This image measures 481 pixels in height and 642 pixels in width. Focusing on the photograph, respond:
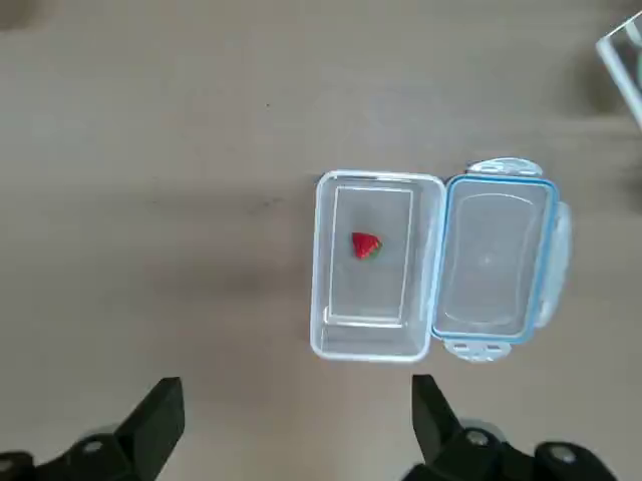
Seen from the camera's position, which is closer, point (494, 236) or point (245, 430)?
point (494, 236)

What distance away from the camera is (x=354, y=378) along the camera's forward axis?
518mm

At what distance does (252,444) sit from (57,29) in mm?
569

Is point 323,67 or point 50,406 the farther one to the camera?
point 50,406

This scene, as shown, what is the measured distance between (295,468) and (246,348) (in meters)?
0.195

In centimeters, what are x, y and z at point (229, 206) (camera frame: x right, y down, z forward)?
(-11.3, -4.3, 47.1)

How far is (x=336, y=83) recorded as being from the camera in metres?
0.438

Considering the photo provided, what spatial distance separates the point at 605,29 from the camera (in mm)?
421

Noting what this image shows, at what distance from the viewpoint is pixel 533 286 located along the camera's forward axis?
1.545 feet

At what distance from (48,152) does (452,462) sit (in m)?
0.540

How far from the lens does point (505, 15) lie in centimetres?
42.0

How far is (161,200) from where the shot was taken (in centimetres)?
47.1

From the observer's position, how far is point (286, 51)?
0.432 m

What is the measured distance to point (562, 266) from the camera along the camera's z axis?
0.470m

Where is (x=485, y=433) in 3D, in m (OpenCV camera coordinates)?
(0.040, 0.048, 0.096)

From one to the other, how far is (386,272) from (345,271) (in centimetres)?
5.1

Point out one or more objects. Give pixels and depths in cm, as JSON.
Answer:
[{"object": "strawberry", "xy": [366, 246], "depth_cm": 46.2}]

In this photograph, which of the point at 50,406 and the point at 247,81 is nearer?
the point at 247,81
